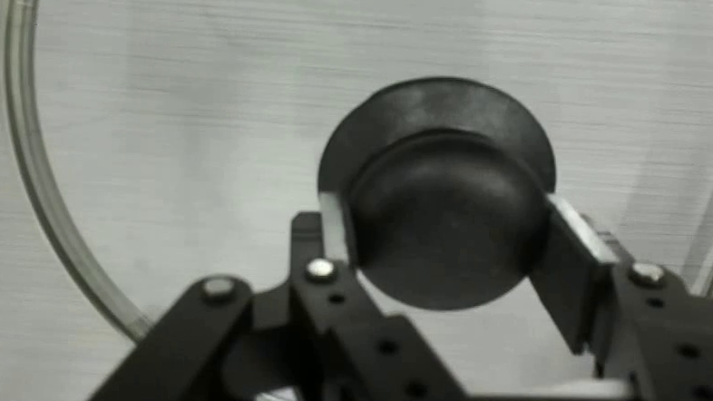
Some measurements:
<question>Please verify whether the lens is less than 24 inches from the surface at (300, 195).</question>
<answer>Yes</answer>
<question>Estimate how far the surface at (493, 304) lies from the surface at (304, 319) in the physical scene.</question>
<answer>12.0 inches</answer>
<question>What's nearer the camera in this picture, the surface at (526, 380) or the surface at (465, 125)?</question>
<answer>The surface at (465, 125)</answer>
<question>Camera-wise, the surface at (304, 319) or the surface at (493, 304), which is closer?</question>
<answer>The surface at (304, 319)</answer>
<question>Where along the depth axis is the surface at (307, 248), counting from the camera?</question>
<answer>5.5 inches</answer>
